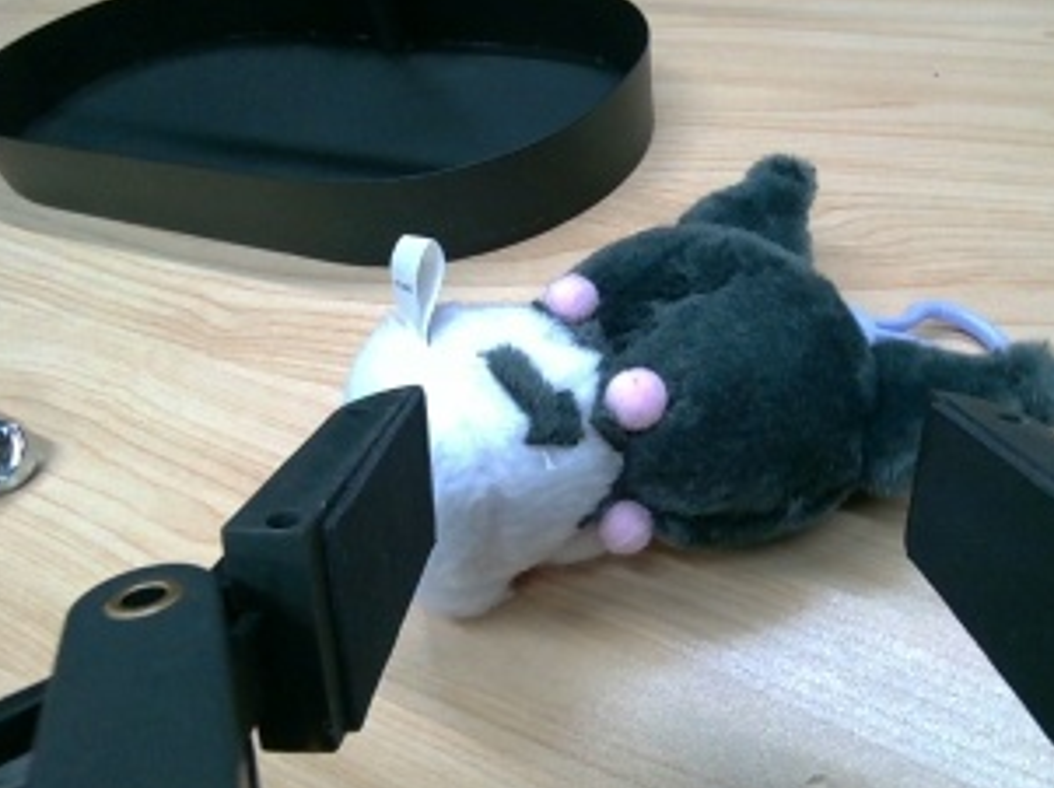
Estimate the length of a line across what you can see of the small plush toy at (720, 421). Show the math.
Actual span: about 6.3 cm
Edges: (641, 233), (769, 537)
Apparent span = sqrt((769 - 641)^2 + (537 - 233)^2) = 330 px
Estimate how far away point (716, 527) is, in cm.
14.5
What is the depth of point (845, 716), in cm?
13.2
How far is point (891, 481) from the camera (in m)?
0.146
